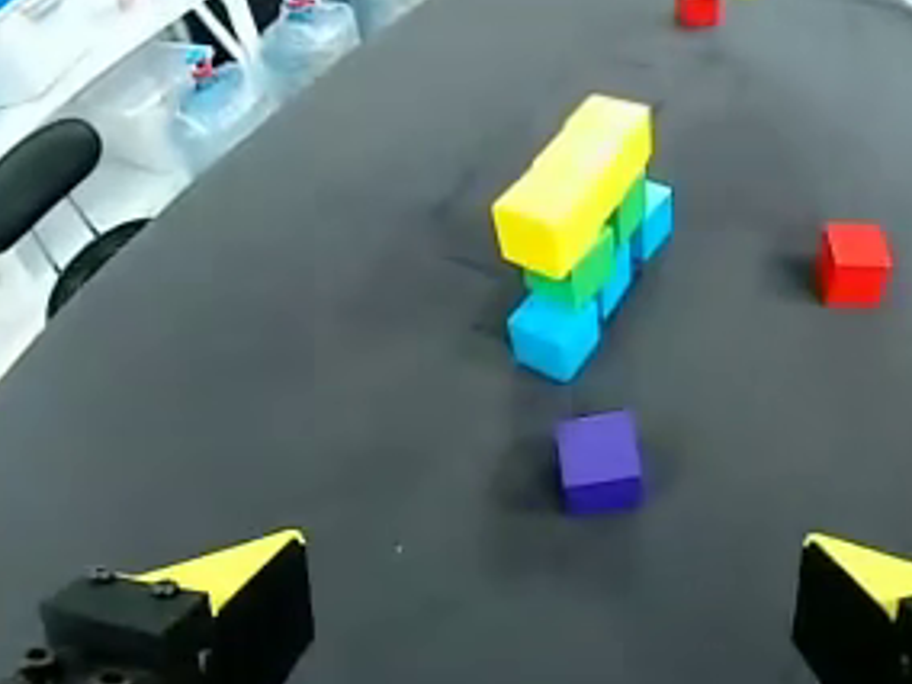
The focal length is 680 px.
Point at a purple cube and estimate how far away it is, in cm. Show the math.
Location: (595, 444)
Edge pixels: (594, 417), (604, 509)
Apparent size = sqrt((604 - 594)**2 + (509 - 417)**2) = 93 px
True size ~ 3.8 cm
Distance from the camera = focal length * true size / apparent size = 680 * 3.8 / 93 = 27.8 cm
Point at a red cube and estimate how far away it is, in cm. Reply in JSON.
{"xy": [852, 248], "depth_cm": 31.3}
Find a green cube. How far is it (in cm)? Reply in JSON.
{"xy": [573, 290], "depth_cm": 28.9}
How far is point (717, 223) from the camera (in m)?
0.377
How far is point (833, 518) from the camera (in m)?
0.254
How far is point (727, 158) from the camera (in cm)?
41.5
